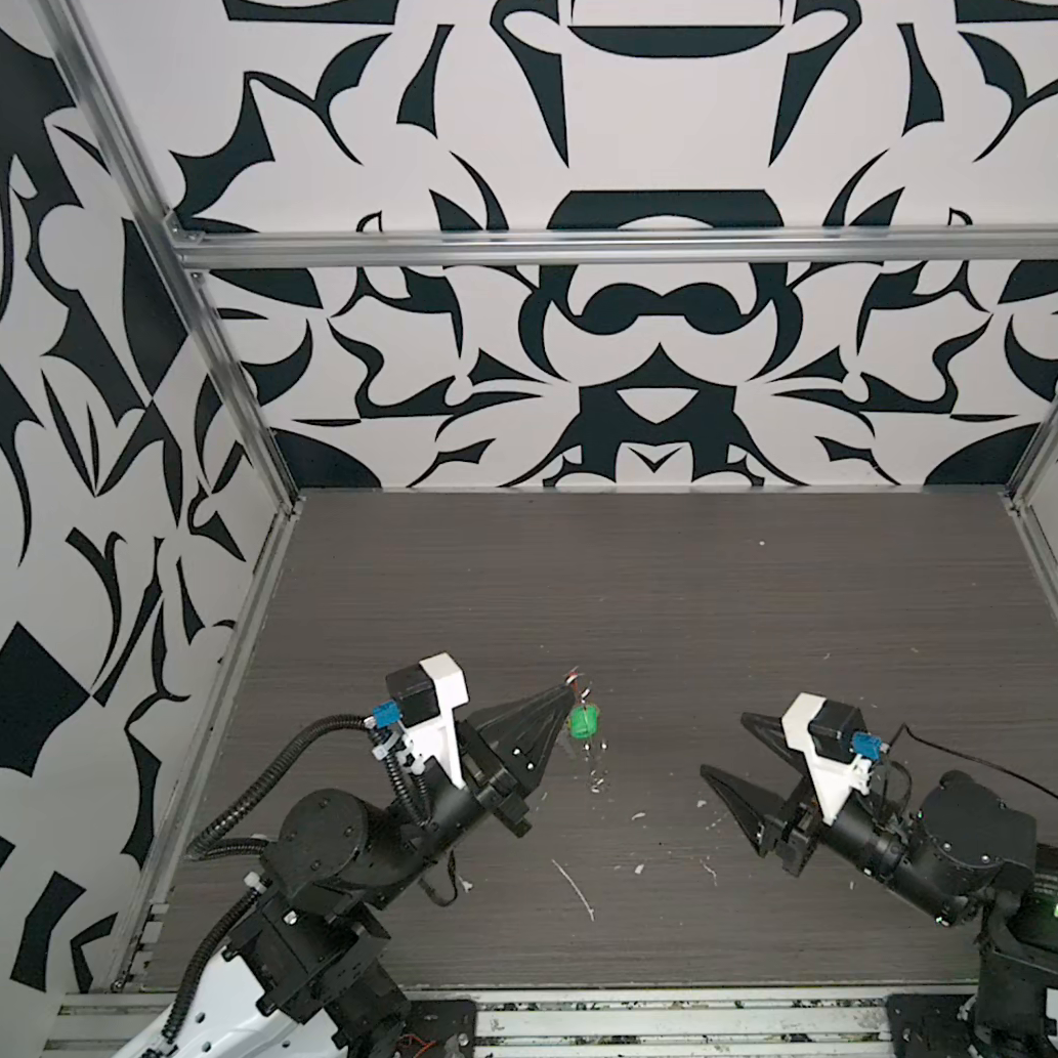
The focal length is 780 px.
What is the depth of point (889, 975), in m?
0.80
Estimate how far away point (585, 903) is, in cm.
83.9
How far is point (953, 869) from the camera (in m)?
0.48
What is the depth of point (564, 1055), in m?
0.74
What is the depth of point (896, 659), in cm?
104.1
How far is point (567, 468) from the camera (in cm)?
124.2
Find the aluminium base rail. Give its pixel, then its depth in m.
(684, 1045), 0.758 m
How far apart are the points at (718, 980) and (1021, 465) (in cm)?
91.4
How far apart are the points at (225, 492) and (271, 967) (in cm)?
77.8
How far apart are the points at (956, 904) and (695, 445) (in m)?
0.82
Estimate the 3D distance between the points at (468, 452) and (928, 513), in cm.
73.5
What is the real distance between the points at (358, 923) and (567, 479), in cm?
82.6
